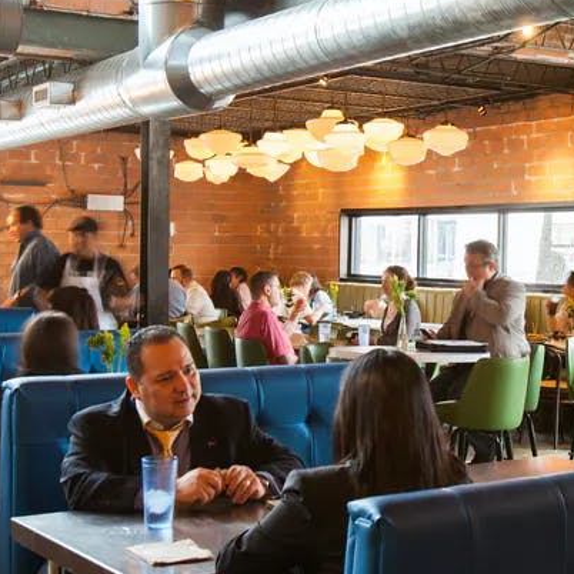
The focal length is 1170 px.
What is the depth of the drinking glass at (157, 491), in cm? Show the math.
Edges: (160, 455), (157, 535)
True size ~ 18.1 cm
Size in pixels = sqrt((160 - 157)**2 + (535 - 455)**2) = 80 px
Depth = focal length * true size / size in pixels = 1170 * 18.1 / 80 = 264.7 cm
